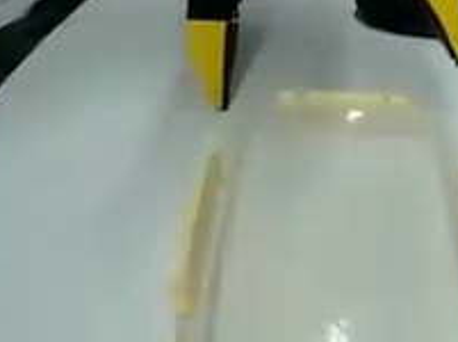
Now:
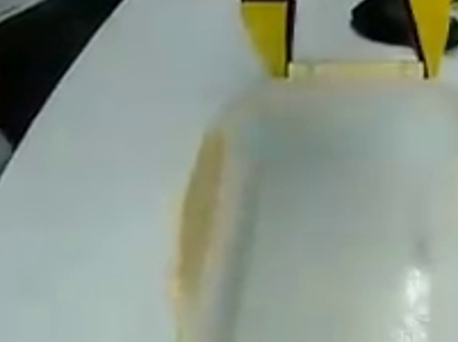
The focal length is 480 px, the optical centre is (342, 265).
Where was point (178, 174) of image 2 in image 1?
[100, 213]
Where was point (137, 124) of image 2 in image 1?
[62, 145]
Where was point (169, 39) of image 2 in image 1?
[123, 42]
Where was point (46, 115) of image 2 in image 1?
out of view
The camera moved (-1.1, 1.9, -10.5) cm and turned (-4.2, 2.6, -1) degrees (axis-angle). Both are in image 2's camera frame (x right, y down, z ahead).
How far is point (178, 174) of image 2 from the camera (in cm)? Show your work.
Same point in image 1: (100, 213)
Lens distortion: too large to triangulate
Estimated depth ≈ 28.9 cm
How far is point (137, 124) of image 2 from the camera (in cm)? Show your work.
Same point in image 1: (62, 145)
Lens distortion: too large to triangulate
Estimated depth ≈ 31.1 cm
